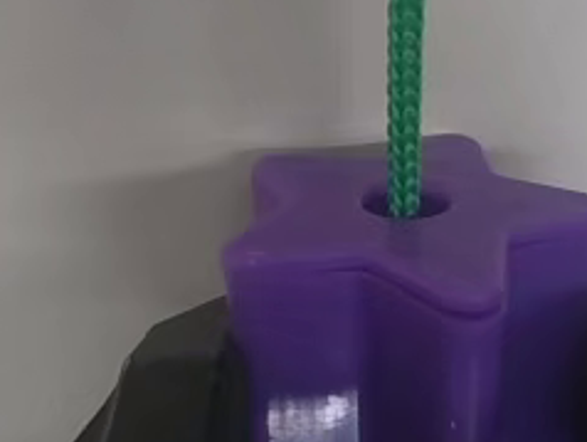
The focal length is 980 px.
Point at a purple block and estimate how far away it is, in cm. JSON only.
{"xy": [413, 349], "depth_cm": 7.7}
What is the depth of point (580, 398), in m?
0.09
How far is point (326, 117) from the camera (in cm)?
10.0
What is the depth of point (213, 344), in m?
0.08
